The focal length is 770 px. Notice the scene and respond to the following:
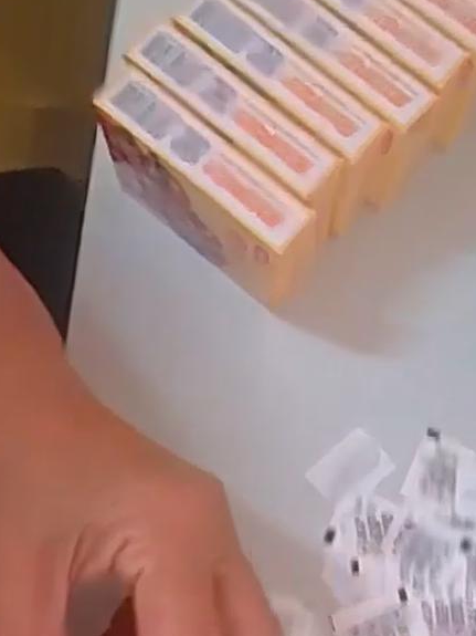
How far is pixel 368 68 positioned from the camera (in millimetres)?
294

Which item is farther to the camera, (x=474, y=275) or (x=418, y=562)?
(x=474, y=275)

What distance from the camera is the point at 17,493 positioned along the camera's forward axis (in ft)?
0.71

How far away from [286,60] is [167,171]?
62 millimetres

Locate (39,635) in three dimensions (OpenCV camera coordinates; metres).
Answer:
(-0.056, 0.089, 0.213)

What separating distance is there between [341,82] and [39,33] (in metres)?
0.50

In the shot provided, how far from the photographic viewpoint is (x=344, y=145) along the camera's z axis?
283 mm

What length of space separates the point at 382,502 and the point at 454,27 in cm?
18.7

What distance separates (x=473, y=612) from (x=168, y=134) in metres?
0.21

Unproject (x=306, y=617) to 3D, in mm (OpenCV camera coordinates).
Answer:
(26, 116, 290)

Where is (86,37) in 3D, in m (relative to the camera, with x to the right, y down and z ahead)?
(-0.132, -0.246, 0.715)

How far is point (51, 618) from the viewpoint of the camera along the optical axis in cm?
21.4

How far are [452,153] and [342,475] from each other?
152 mm

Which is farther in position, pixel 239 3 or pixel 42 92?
pixel 42 92

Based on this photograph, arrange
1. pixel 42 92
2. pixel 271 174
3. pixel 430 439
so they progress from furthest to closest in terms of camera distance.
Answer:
pixel 42 92 → pixel 430 439 → pixel 271 174

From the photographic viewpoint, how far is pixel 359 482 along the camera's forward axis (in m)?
0.31

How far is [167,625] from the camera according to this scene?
0.654 ft

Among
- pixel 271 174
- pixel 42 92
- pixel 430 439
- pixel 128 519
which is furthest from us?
pixel 42 92

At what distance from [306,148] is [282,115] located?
1.6 cm

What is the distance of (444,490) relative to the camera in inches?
12.07

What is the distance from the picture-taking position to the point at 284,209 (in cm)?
27.5

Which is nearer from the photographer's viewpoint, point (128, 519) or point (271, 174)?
point (128, 519)

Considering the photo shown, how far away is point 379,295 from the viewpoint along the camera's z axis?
330 millimetres
